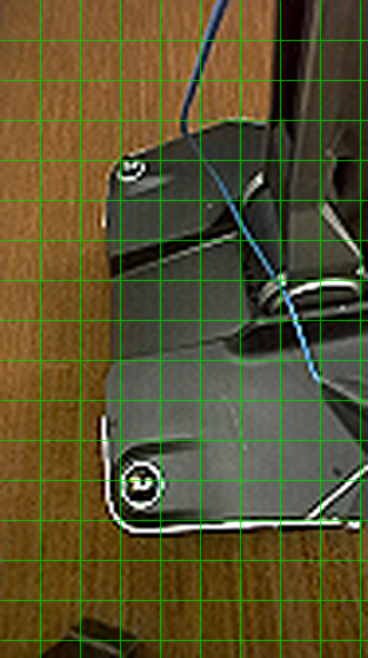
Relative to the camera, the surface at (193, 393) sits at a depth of 474 millimetres.
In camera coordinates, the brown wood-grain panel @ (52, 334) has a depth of 732 millimetres.
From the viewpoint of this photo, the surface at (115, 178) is 668 millimetres away.
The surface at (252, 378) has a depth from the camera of 454 millimetres.
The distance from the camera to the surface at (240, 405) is 450 millimetres.
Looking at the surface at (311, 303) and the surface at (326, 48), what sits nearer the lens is the surface at (326, 48).
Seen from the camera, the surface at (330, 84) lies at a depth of 214 millimetres.
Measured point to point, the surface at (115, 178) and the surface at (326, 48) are 527 millimetres apart.
